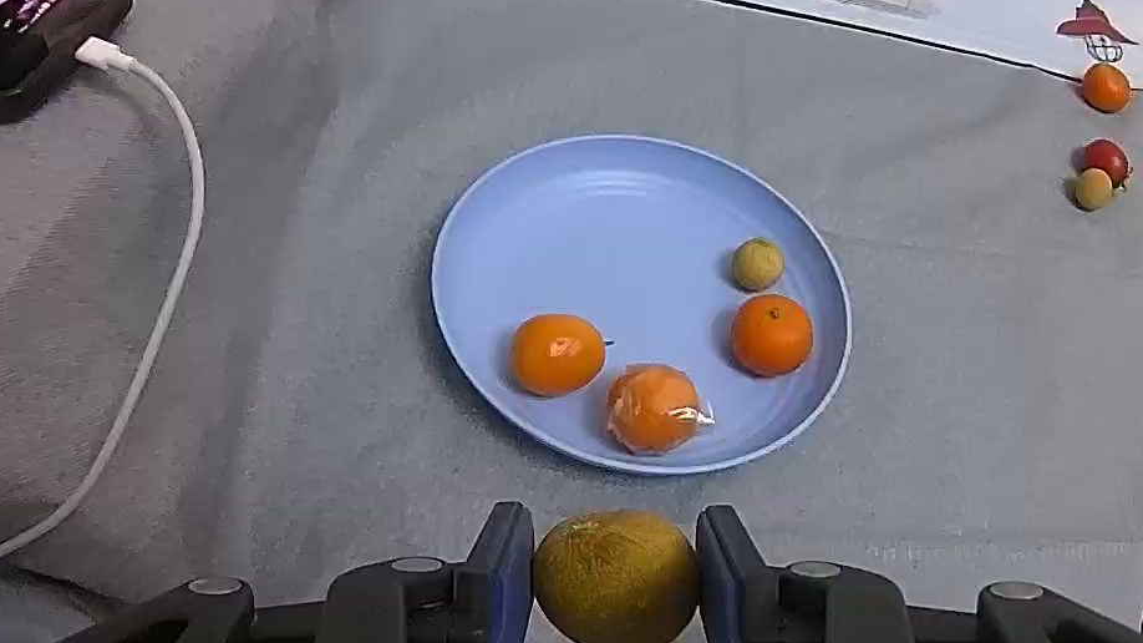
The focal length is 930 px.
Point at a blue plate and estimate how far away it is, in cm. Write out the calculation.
Pixel: (621, 237)
Edge pixels: (433, 305), (849, 305)
Size in the image = 849 − 433 = 416 px
True size ≈ 19.1 cm
Distance from the camera = focal length × true size / size in the image = 930 × 19.1 / 416 = 42.7 cm
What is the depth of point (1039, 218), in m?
0.520
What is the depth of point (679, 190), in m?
0.471
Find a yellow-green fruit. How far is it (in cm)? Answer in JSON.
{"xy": [615, 573], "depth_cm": 12.8}
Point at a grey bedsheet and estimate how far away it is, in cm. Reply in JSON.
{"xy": [1065, 394], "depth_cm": 43.7}
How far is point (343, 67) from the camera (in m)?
0.475
